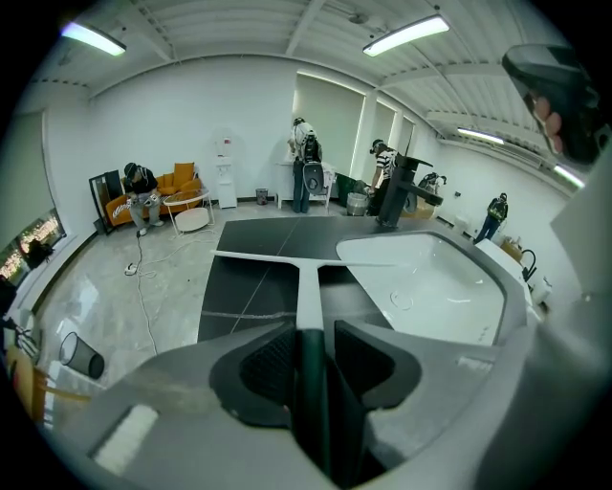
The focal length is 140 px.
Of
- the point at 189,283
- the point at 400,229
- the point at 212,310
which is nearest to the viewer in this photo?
the point at 212,310

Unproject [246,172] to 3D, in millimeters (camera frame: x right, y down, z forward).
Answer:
(-1088, -1320, 2232)

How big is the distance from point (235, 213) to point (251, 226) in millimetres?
2080

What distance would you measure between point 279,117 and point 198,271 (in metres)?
2.547

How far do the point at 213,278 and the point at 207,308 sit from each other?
4.3 cm

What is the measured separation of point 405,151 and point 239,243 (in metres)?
4.502

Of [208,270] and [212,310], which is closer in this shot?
[212,310]

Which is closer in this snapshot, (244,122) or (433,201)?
(433,201)

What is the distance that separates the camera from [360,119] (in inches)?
89.66

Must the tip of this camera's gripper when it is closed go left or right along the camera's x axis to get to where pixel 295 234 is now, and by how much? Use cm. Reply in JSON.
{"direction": "left", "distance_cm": 3.2}

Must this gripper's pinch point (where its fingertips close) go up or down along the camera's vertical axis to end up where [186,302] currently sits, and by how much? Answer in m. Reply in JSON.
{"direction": "down", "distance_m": 0.333}

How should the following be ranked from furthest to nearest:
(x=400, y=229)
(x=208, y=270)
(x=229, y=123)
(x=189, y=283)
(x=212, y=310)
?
(x=229, y=123), (x=208, y=270), (x=189, y=283), (x=400, y=229), (x=212, y=310)

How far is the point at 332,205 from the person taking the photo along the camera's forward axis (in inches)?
108.64

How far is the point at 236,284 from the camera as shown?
0.158 m

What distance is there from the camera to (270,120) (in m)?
1.856

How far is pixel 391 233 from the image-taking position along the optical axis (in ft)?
1.043

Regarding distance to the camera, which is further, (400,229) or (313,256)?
(400,229)

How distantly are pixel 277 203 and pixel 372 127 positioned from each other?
2.612m

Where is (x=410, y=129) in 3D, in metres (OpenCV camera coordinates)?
(2.560, -2.984, 2.548)

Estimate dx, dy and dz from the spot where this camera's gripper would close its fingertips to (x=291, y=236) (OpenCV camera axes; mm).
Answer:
(-38, -73, 139)

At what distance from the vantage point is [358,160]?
9.076 ft

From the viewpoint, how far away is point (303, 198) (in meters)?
2.213

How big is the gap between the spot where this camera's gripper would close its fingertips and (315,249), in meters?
0.129

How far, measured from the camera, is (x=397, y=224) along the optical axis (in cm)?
36.1

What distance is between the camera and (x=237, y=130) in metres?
1.789

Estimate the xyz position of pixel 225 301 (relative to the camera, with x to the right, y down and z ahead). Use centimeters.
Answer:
(-9.1, 5.8, 13.9)

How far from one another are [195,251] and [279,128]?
2.264 m
